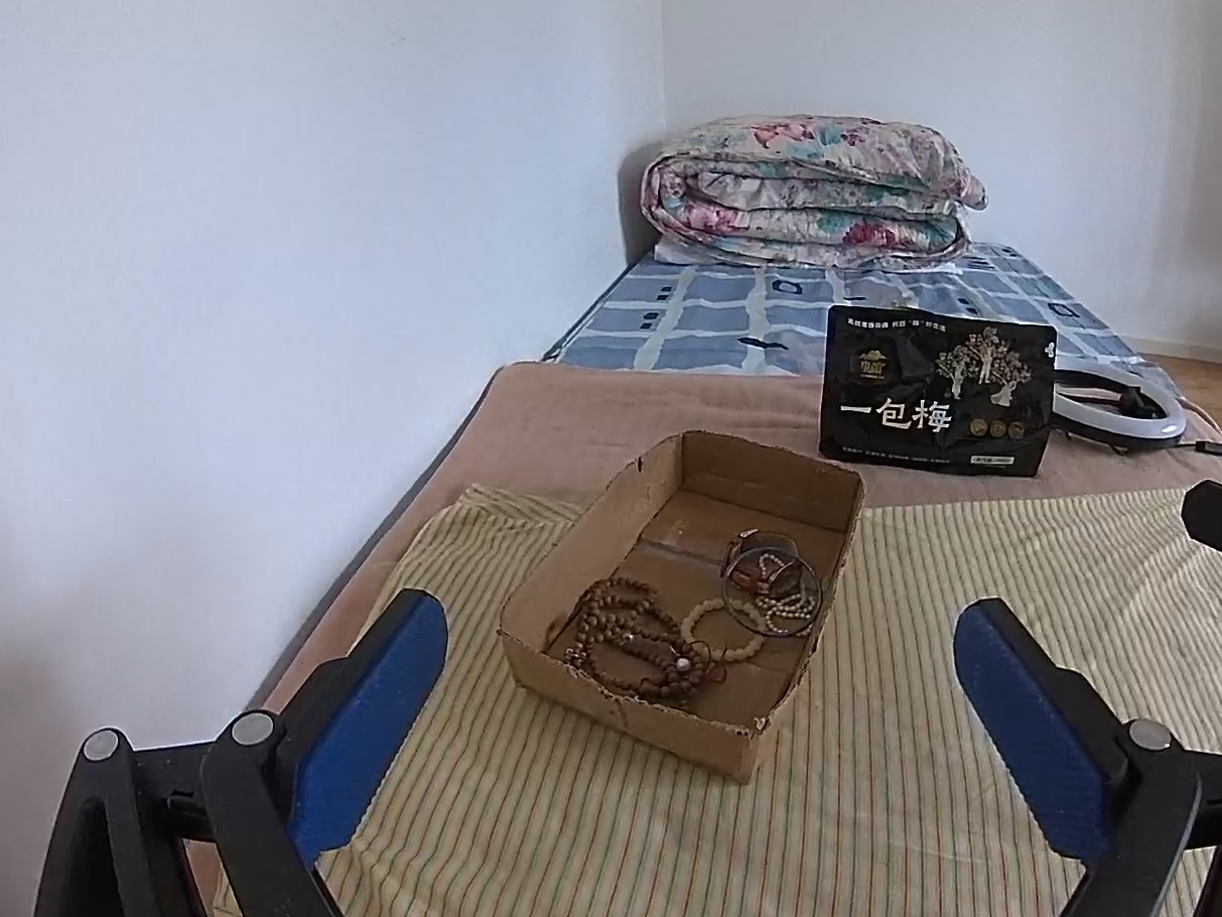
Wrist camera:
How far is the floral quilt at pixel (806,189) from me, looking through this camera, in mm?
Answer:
1240 millimetres
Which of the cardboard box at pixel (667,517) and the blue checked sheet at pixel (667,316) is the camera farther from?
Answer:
the blue checked sheet
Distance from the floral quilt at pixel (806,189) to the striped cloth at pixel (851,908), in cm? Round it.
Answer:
126 centimetres
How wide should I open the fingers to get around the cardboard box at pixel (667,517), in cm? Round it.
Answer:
19 centimetres
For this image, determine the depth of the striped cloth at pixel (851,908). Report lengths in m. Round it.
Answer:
0.24 metres
